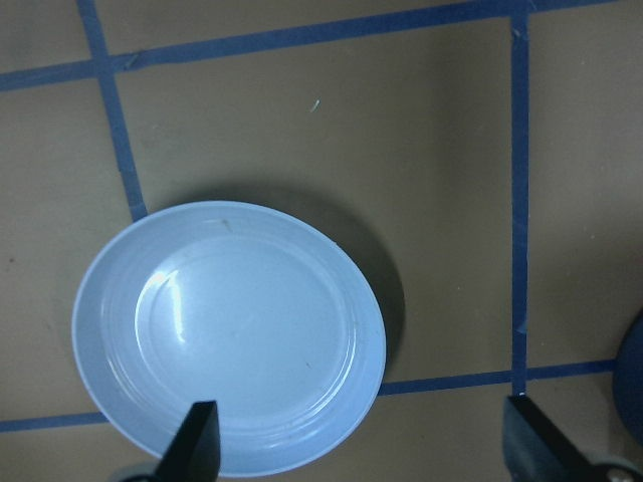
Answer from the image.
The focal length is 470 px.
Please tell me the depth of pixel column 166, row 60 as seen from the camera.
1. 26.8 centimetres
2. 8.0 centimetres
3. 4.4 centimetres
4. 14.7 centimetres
1
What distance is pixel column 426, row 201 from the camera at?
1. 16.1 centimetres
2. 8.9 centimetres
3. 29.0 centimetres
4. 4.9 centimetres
3
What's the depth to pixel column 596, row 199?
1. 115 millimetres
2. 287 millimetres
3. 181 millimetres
2
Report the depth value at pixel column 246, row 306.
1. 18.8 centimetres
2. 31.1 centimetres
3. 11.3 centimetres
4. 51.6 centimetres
2
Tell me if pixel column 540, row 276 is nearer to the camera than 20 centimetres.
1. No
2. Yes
1
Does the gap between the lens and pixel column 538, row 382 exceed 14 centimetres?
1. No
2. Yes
2
